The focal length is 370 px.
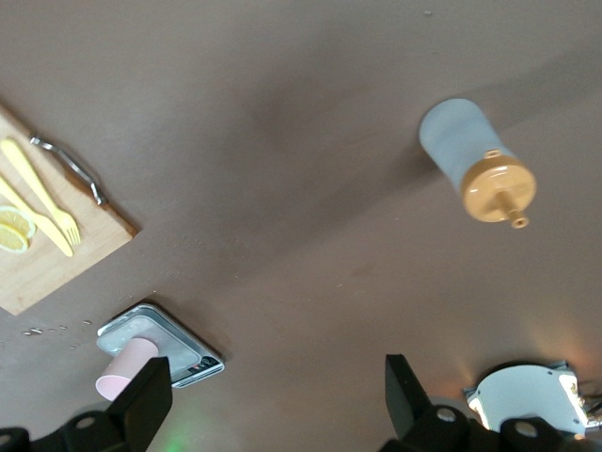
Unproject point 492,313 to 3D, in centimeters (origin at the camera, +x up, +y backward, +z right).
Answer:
(-13.7, -58.0, 30.4)

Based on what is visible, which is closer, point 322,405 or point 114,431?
point 114,431

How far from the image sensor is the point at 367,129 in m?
0.428

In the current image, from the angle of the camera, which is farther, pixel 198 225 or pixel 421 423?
pixel 198 225

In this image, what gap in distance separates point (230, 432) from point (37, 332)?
0.482 metres

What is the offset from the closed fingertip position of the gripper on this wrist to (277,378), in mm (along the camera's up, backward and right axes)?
(-242, -565, -40)

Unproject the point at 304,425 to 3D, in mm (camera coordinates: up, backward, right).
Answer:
(-450, -824, 3)

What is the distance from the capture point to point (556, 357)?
2.060ft

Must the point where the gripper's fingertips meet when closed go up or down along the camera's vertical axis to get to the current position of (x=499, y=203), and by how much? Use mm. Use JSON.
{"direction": "up", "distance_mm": 79}

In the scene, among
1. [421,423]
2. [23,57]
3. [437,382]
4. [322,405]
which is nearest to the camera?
[421,423]

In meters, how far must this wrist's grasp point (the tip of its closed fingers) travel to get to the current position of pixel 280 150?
0.327

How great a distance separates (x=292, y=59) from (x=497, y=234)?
352 millimetres

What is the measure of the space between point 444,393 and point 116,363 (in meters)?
0.605

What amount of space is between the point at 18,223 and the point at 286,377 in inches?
20.71

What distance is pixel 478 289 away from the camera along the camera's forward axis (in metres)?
0.555

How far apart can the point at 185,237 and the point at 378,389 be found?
1.585 ft

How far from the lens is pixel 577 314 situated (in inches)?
22.31

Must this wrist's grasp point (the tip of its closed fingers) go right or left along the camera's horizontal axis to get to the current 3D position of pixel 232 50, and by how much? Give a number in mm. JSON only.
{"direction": "left", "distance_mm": 65}

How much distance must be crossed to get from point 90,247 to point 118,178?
13.0 centimetres

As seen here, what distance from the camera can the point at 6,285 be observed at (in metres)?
0.606

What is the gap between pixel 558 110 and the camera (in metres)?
0.398

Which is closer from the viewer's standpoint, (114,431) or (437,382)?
(114,431)

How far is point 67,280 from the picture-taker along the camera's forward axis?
1.932 ft

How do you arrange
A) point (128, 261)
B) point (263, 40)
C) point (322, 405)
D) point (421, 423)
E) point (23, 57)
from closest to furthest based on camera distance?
1. point (421, 423)
2. point (263, 40)
3. point (23, 57)
4. point (128, 261)
5. point (322, 405)

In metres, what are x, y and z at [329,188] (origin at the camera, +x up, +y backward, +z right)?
(0.050, -0.476, 0.035)

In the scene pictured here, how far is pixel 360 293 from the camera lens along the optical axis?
0.578 m

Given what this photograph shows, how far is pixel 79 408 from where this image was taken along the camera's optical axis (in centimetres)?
86.2
